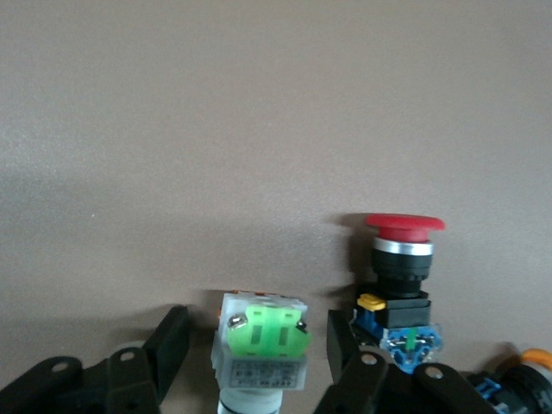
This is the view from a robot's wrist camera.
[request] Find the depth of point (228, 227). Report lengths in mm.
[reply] Maybe 157 mm.
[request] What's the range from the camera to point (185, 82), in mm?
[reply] It's about 151 mm away.
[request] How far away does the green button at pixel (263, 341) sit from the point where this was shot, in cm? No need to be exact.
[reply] 13 cm.
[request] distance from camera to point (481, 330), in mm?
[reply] Depth: 205 mm.
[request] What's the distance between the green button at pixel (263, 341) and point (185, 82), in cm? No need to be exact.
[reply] I get 12 cm.
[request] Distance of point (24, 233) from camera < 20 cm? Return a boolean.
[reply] True
